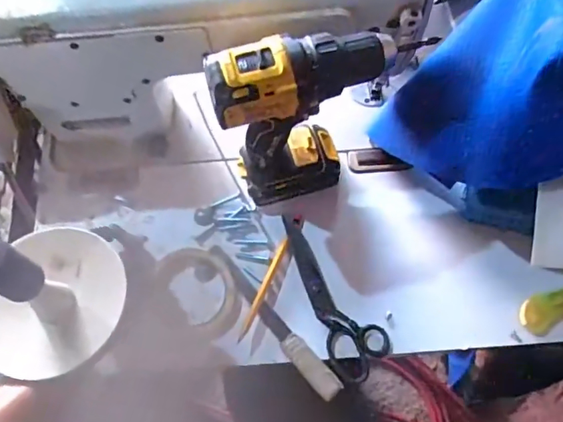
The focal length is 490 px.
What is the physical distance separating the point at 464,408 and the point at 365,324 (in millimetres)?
788

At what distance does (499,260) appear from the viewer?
1.754ft

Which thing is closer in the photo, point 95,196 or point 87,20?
point 87,20

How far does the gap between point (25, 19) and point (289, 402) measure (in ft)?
3.294

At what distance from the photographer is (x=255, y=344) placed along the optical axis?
0.529 metres

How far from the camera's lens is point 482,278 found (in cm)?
53.8

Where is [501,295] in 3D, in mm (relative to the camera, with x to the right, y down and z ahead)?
(238, 91, 531)

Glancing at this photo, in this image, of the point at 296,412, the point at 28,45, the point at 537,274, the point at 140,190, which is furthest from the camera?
the point at 296,412

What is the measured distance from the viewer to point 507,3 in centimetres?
49.9

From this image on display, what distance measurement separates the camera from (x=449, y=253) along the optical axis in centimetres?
55.5

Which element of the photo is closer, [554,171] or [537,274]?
[554,171]

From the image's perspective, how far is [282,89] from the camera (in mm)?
389

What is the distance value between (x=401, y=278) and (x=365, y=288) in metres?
0.043

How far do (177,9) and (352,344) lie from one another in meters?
0.374

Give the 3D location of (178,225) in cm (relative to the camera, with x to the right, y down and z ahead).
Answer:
(-12.0, 1.7, 57.3)

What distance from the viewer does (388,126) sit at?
590 millimetres

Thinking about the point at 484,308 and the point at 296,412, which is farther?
the point at 296,412

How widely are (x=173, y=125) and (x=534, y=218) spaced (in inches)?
16.56

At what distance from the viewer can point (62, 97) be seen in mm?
517

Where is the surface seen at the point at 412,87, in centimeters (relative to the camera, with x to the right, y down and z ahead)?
(15.1, -14.3, 56.6)

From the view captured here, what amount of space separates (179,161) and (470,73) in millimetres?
346

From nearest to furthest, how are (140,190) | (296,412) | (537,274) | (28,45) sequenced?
(28,45), (537,274), (140,190), (296,412)

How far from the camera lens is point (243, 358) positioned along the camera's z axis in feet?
1.722
